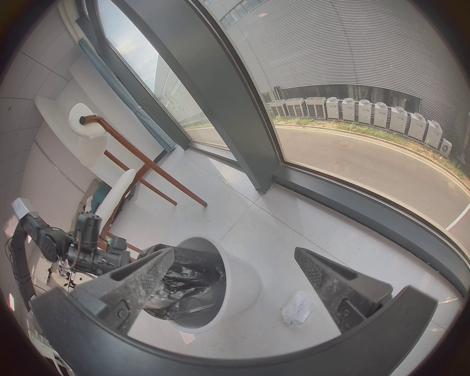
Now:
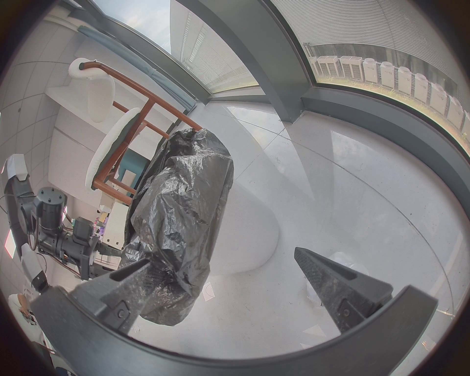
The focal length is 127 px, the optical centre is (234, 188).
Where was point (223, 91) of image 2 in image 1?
[202, 143]
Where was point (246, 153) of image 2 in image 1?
[229, 216]
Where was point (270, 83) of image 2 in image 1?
[250, 170]
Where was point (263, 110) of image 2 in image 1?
[239, 174]
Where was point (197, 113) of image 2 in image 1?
[177, 157]
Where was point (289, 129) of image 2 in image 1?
[262, 199]
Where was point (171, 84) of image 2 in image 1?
[153, 124]
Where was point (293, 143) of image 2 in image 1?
[265, 212]
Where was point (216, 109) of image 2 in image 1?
[195, 159]
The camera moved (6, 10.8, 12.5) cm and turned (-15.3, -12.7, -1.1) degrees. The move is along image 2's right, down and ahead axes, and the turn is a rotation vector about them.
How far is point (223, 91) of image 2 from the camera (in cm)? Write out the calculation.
Same point in image 1: (202, 143)
Lens distortion: too large to triangulate
Estimated depth ≈ 103.4 cm
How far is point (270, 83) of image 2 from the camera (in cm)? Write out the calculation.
Same point in image 1: (250, 170)
Lens distortion: too large to triangulate
Estimated depth ≈ 28.1 cm
